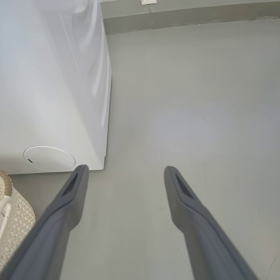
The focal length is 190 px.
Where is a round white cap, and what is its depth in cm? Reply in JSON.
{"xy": [49, 158], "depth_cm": 41.3}
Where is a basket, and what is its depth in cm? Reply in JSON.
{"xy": [19, 217], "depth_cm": 33.3}
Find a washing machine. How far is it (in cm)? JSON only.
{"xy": [0, 97], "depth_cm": 26.9}
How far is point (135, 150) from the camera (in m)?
0.486
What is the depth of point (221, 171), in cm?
42.0
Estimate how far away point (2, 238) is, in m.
0.279
